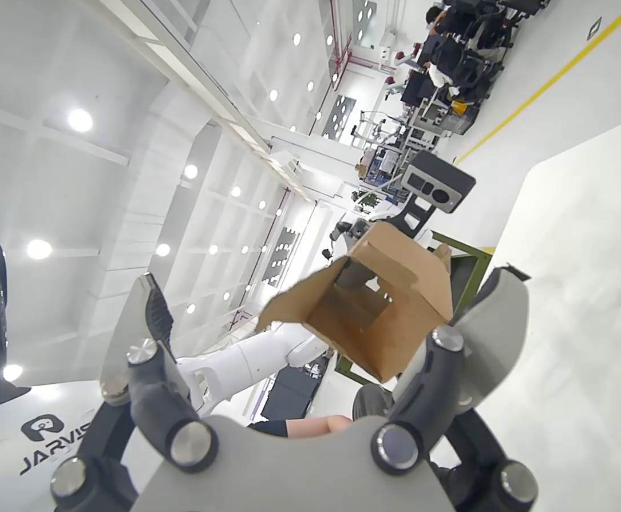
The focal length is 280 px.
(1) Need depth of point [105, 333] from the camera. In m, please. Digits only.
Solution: 3.851
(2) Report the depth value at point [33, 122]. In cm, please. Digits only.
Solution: 260.6
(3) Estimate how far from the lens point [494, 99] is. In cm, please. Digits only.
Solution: 274.3
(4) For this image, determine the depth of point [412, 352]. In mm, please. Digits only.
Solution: 200
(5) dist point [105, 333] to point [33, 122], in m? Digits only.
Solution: 2.854
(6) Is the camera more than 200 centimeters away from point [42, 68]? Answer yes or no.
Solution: Yes
